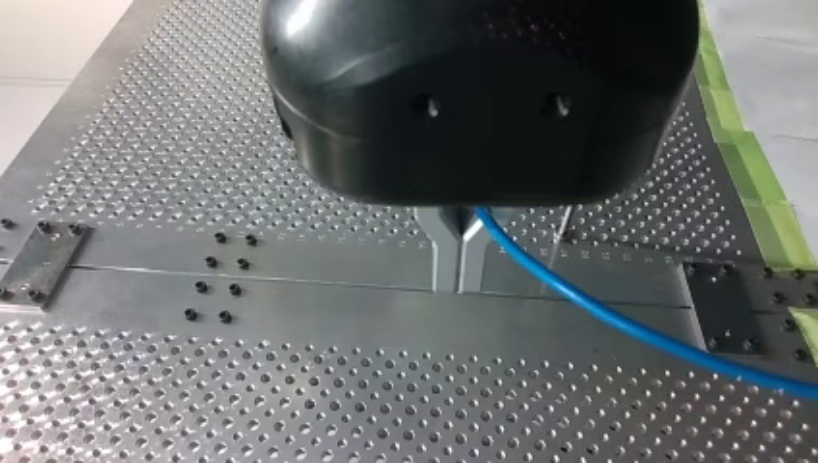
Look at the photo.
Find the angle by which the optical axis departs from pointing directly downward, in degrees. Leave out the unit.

42

